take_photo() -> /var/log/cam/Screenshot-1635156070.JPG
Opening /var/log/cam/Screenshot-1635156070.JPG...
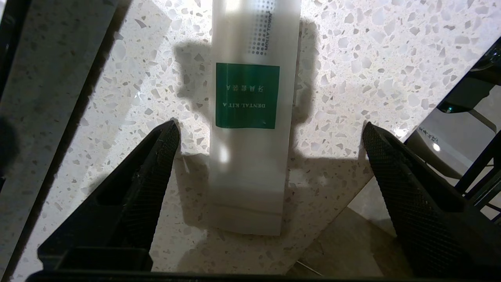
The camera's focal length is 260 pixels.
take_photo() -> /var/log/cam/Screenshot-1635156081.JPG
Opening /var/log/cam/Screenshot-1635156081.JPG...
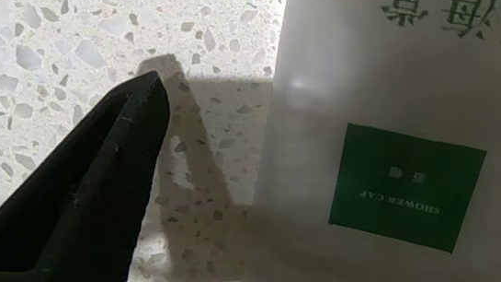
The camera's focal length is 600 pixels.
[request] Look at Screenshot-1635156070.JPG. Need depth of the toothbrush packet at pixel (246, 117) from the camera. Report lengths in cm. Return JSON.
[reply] {"answer_cm": 11.6}
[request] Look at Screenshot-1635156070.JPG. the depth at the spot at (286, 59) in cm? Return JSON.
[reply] {"answer_cm": 10.9}
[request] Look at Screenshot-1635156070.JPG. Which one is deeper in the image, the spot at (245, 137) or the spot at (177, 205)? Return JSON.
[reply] {"answer": "spot at (177, 205)"}
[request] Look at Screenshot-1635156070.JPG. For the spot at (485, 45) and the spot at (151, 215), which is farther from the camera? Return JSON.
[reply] {"answer": "spot at (485, 45)"}
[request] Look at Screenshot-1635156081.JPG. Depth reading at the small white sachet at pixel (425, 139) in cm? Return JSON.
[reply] {"answer_cm": 12.5}
